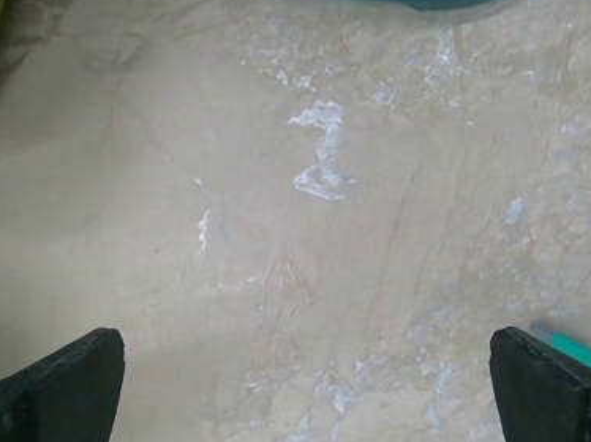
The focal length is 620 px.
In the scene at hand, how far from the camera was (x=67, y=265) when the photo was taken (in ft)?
1.40

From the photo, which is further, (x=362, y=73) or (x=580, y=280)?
(x=362, y=73)

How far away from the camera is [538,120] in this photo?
340 mm

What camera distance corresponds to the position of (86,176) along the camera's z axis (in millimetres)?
425

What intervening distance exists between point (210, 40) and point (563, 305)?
264 mm

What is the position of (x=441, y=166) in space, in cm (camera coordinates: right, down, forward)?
(8.3, -3.0, 35.4)

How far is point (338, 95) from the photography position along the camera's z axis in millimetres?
375

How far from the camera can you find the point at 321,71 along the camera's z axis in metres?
0.38

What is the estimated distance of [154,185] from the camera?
0.41m

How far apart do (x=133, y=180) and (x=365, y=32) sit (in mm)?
175

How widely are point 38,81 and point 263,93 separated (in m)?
0.17

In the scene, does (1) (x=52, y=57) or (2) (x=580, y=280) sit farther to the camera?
(1) (x=52, y=57)

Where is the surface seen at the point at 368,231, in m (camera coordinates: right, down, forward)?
(0.043, 0.007, 0.365)

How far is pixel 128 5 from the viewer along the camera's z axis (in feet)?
1.38

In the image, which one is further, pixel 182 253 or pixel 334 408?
pixel 182 253

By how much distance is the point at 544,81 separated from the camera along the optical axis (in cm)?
34.1

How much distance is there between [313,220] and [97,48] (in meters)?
0.19

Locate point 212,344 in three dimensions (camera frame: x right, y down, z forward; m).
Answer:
(-0.053, 0.079, 0.391)

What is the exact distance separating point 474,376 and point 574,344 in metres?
0.06

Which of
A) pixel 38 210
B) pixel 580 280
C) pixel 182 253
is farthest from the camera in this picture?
pixel 38 210

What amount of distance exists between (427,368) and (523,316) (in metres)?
0.06

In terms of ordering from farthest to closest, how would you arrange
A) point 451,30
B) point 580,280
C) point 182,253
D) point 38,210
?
point 38,210 > point 182,253 > point 451,30 > point 580,280

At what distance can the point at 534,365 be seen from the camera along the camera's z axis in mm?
118
